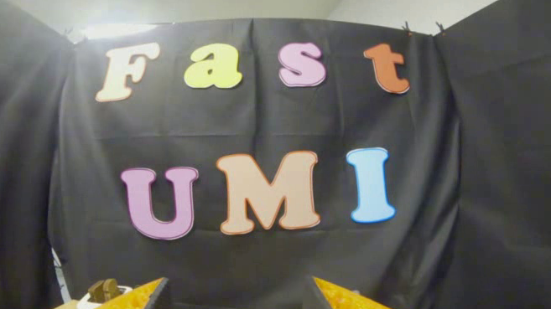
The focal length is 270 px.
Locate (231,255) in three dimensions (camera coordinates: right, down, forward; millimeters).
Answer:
(-148, 404, 887)

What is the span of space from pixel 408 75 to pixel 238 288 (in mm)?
1197

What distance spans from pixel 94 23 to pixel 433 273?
258.9 centimetres

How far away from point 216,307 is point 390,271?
65.4cm

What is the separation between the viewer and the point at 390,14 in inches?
54.91

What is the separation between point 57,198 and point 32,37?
868mm

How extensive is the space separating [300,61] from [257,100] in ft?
0.906

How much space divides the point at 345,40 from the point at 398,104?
395mm

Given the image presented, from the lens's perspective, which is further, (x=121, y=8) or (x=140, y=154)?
(x=121, y=8)

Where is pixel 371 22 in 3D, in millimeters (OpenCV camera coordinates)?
(685, -1042, 1600)

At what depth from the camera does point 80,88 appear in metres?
0.946

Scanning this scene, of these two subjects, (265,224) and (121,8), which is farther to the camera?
(121,8)

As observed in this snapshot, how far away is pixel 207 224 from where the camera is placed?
2.981 feet

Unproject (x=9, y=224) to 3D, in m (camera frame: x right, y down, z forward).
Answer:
(-0.952, 0.273, 0.608)

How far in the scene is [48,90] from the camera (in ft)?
2.822

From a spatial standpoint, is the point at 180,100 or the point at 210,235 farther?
the point at 180,100

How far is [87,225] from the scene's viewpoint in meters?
0.841

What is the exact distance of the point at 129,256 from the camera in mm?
853

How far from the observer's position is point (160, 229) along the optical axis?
89.1 cm

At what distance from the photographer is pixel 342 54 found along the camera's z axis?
1.087 m

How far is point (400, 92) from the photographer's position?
1.044 meters
